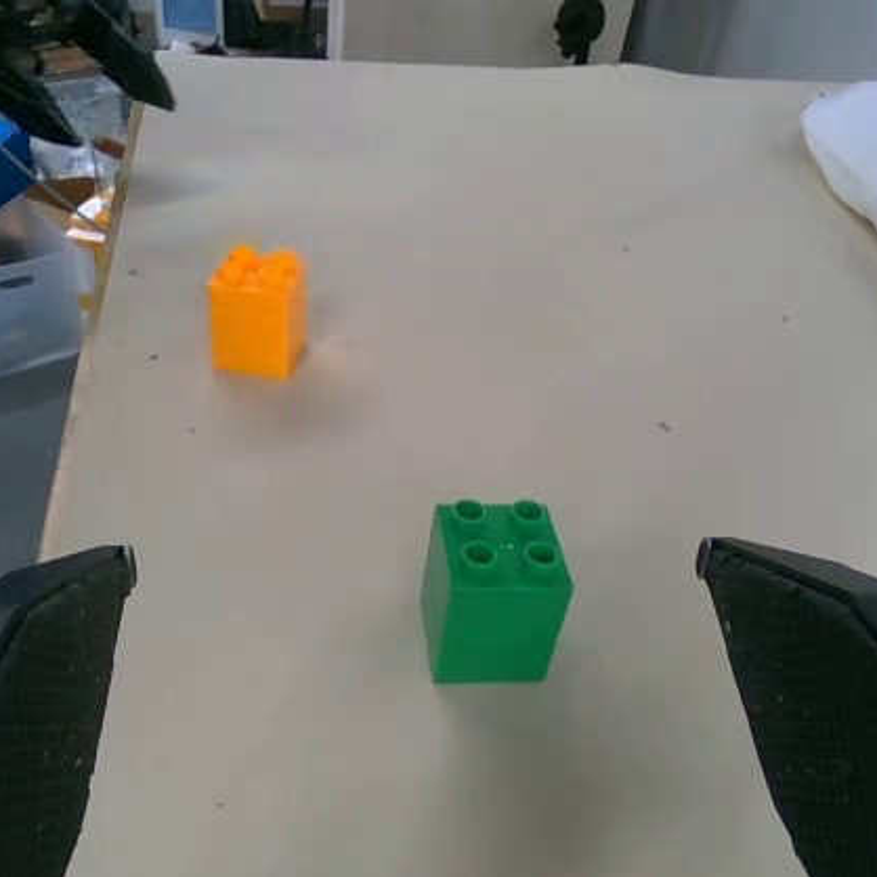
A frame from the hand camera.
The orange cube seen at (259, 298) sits 30.9 cm from the camera.
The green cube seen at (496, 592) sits 20.5 cm from the camera.
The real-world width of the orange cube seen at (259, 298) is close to 3.7 cm.
